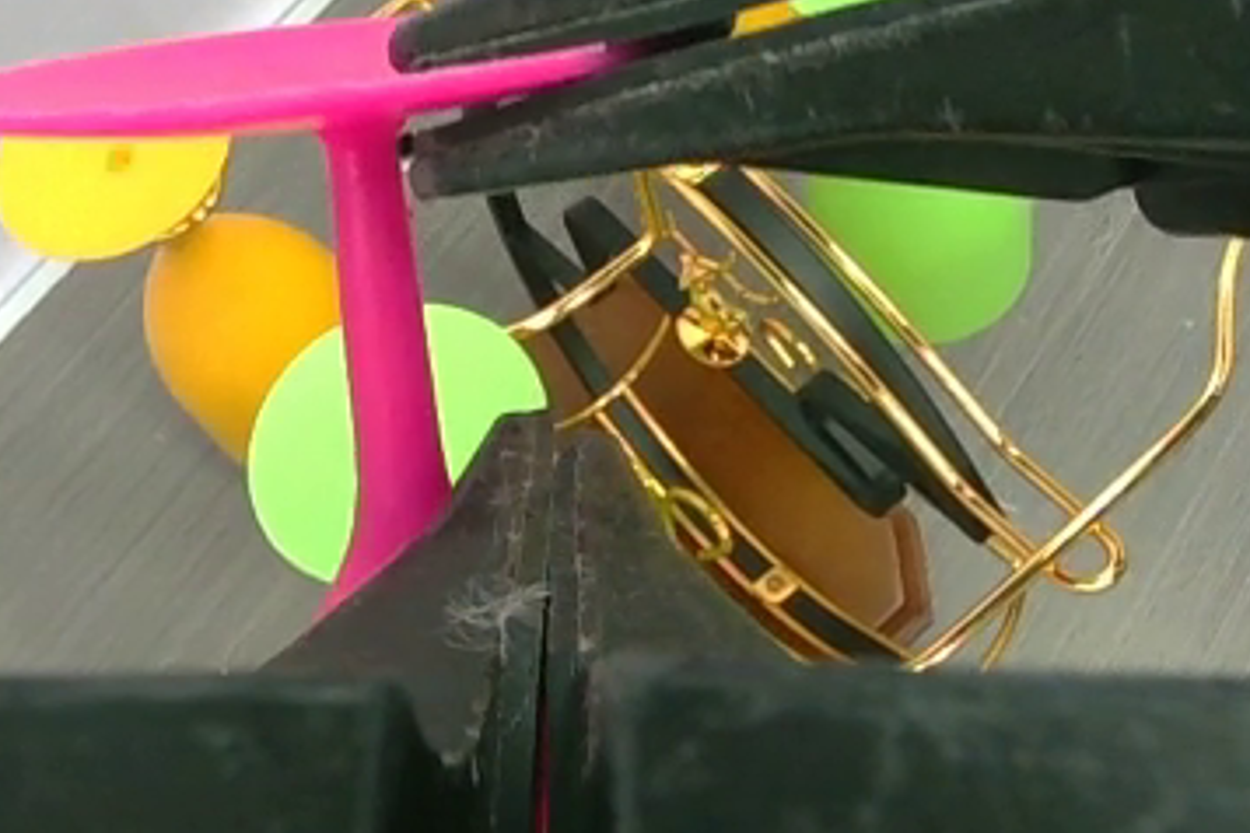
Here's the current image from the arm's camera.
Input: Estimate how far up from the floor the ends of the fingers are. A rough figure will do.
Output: 434mm
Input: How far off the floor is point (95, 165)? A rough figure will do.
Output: 252mm
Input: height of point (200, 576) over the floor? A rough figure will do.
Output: 0mm
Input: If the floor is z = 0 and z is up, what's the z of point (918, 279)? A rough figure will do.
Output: 149mm
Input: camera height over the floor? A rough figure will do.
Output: 572mm
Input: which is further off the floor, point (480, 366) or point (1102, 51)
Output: point (1102, 51)
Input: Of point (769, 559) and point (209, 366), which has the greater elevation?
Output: point (209, 366)
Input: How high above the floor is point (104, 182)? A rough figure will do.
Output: 252mm
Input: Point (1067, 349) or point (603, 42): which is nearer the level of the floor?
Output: point (1067, 349)
